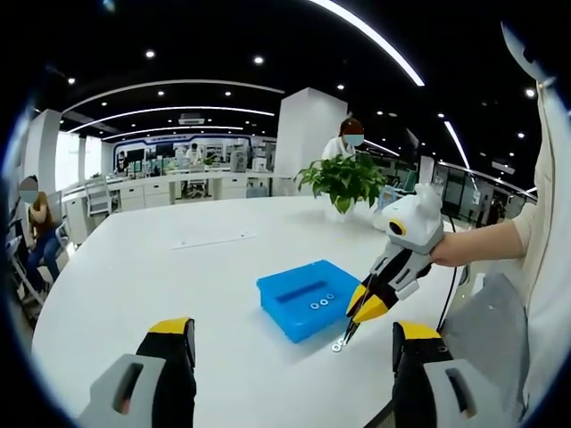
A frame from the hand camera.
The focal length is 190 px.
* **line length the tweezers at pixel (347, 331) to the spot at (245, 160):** 334.3 centimetres.
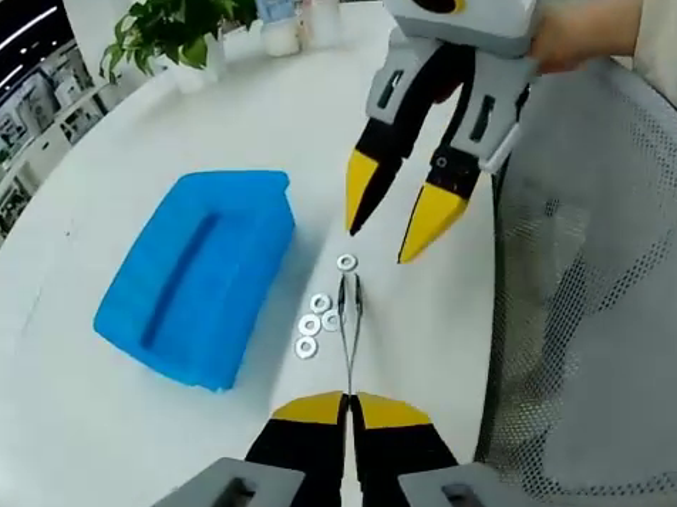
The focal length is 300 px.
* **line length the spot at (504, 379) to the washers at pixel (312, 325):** 14.5 centimetres.
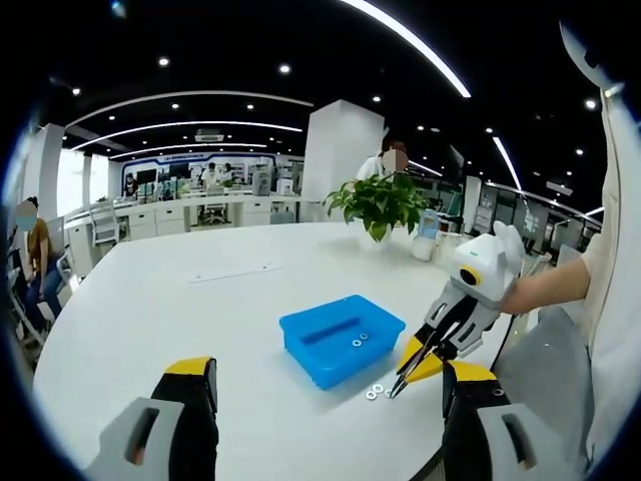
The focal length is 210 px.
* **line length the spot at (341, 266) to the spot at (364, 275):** 8.6 centimetres.
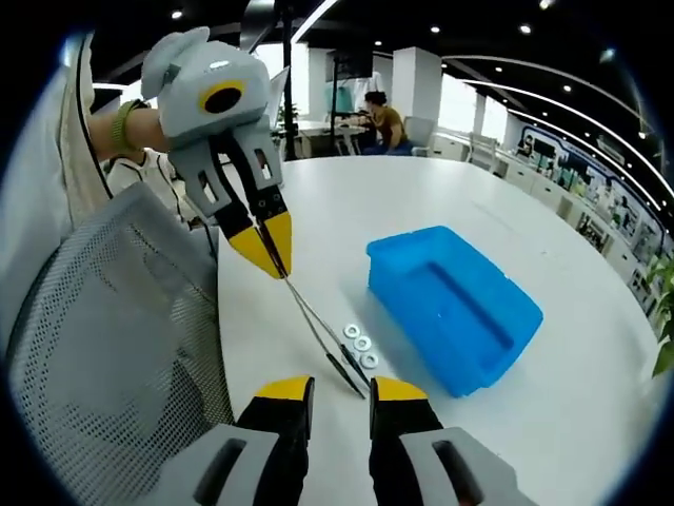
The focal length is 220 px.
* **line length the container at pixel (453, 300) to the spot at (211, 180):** 25.9 centimetres.
